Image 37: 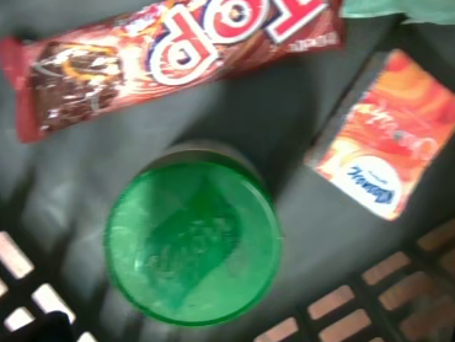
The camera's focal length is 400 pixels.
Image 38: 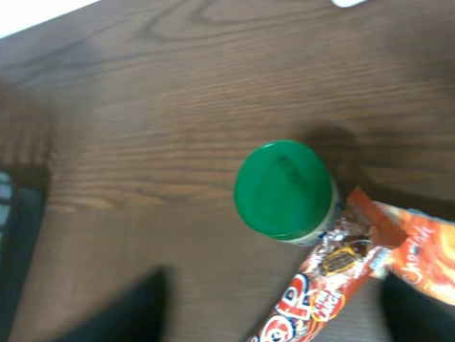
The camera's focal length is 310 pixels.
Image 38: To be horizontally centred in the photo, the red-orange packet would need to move left.
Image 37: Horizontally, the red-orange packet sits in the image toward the right.
